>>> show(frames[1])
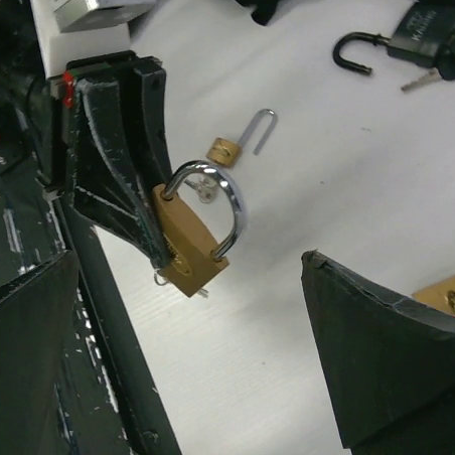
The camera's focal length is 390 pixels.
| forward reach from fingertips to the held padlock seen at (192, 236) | 2.3 inches |
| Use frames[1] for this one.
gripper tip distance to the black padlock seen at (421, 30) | 14.3 inches |
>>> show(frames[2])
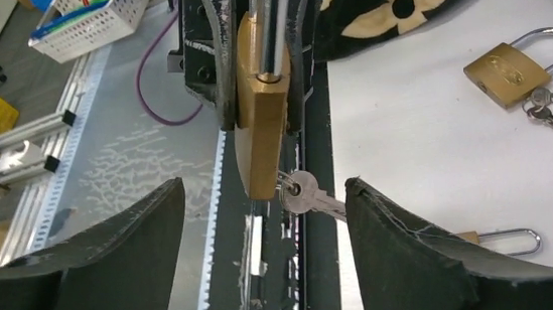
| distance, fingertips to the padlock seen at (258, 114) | 1.6 inches |
